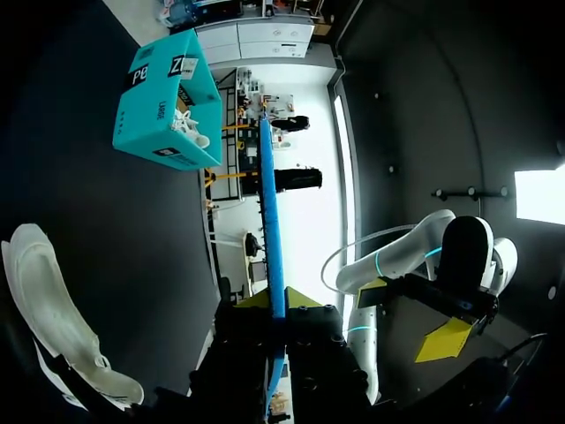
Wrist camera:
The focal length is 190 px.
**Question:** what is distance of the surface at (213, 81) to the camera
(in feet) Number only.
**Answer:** 1.6

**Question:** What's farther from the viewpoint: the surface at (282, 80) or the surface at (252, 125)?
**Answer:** surface at (282, 80)

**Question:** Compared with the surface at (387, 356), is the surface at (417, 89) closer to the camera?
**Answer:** Yes.

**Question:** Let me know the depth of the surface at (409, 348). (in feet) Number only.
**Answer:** 7.0

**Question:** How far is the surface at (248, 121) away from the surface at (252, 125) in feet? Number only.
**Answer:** 0.8

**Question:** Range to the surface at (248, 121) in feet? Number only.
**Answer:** 8.7

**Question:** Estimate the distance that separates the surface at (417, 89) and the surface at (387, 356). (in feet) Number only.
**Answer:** 16.5

